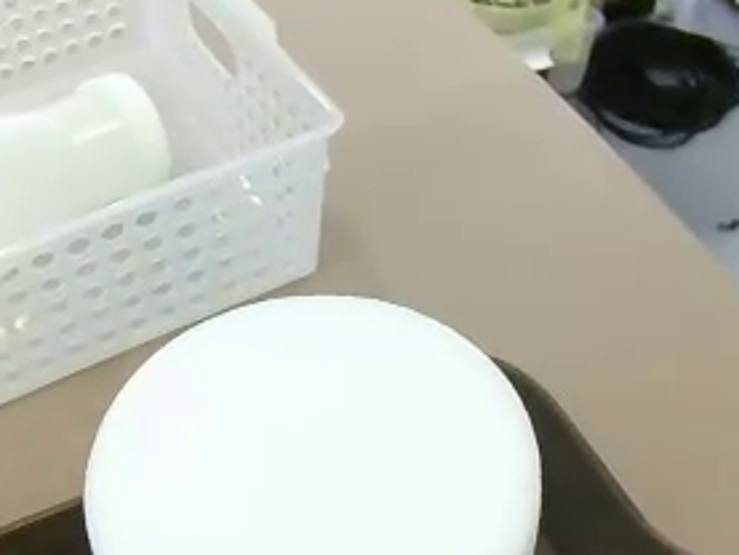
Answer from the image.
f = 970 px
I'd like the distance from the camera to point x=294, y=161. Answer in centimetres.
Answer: 30.9 cm
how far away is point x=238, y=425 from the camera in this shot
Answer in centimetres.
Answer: 11.2 cm
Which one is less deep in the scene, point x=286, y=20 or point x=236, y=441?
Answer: Point x=236, y=441
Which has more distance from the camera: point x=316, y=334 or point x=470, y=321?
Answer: Point x=470, y=321
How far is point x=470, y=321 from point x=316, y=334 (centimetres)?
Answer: 23.0 cm
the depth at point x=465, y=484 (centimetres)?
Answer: 10.6 cm
